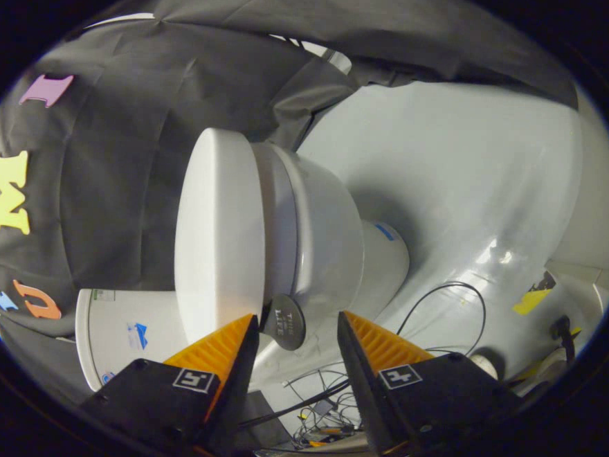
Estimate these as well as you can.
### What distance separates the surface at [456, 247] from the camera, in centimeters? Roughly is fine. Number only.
40

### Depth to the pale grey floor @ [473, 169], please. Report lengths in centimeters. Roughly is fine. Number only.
38

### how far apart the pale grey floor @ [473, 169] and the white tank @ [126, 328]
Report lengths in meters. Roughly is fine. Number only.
0.90

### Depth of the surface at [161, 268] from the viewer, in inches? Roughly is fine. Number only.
40

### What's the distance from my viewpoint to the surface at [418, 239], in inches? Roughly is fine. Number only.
19

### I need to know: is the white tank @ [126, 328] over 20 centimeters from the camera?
Yes

